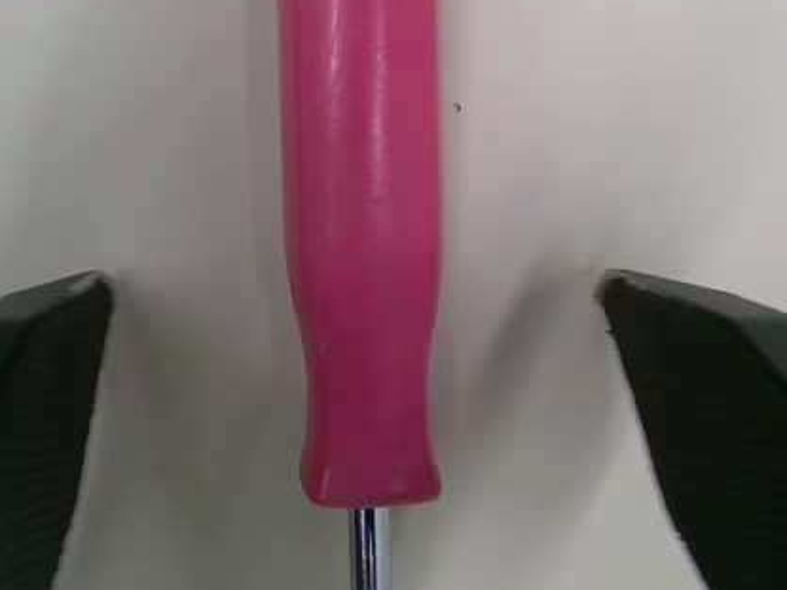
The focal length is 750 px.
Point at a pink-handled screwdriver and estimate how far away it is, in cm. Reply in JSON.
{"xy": [355, 148], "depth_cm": 8.8}
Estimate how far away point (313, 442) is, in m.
0.09
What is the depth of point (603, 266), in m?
0.10
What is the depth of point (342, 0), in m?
0.09
